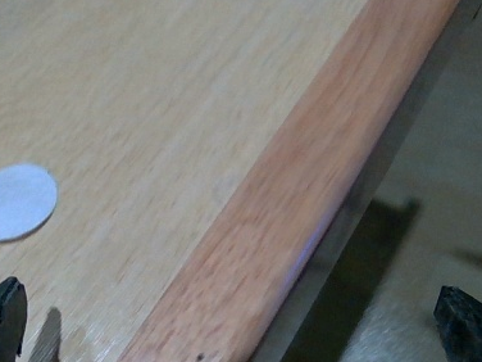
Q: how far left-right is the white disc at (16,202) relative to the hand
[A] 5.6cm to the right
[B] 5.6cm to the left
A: B
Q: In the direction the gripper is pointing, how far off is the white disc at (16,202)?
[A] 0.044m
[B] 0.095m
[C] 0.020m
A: A
